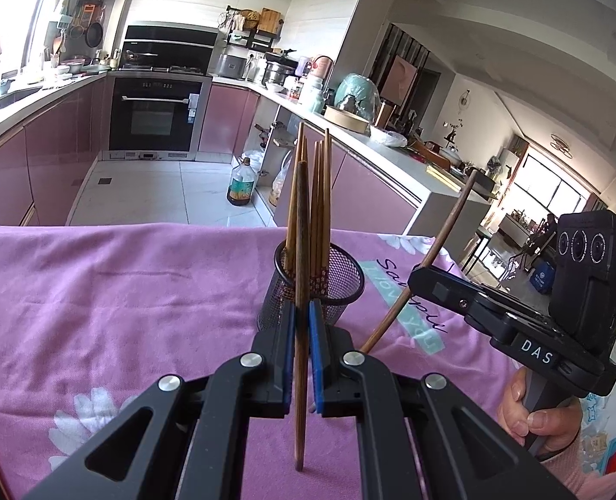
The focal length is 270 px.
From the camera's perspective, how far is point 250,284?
32.2 cm

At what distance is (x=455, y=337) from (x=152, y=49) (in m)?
2.753

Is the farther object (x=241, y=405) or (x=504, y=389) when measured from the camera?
(x=504, y=389)

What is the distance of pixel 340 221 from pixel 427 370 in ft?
2.738

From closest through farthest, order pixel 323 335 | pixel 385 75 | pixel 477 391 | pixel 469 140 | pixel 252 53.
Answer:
pixel 323 335 < pixel 477 391 < pixel 252 53 < pixel 385 75 < pixel 469 140

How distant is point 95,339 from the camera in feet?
0.603

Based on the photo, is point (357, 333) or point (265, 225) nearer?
point (357, 333)

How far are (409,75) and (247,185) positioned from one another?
3.102 metres

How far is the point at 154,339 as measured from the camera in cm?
21.7

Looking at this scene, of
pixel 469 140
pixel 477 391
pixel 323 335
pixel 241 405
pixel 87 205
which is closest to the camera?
pixel 241 405

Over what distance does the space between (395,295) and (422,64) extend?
4222mm

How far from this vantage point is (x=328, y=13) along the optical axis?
1418mm

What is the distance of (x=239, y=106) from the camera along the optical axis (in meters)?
2.000

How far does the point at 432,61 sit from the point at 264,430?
470.9 cm

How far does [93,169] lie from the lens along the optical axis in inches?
59.51

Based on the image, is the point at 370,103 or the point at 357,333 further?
the point at 370,103

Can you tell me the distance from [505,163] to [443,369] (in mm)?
6869

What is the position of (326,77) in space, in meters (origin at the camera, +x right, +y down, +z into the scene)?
(0.135, -1.160, 1.515)

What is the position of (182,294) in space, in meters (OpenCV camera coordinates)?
(-0.139, 0.051, 0.271)

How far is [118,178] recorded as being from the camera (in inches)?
62.06

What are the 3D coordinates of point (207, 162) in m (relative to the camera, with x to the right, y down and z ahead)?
(-0.918, -0.794, 2.211)

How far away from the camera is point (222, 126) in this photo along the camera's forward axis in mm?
2059

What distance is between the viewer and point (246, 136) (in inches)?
81.04
